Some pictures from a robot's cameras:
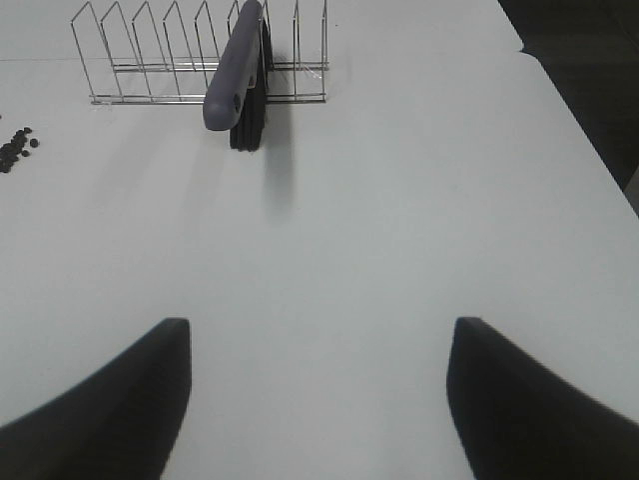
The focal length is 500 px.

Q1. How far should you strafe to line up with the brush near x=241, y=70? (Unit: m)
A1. 0.063 left

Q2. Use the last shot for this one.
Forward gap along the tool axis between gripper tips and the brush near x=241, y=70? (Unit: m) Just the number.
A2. 0.372

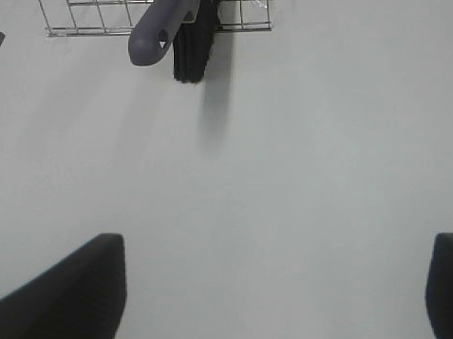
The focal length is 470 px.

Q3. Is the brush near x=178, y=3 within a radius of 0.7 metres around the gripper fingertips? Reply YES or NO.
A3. YES.

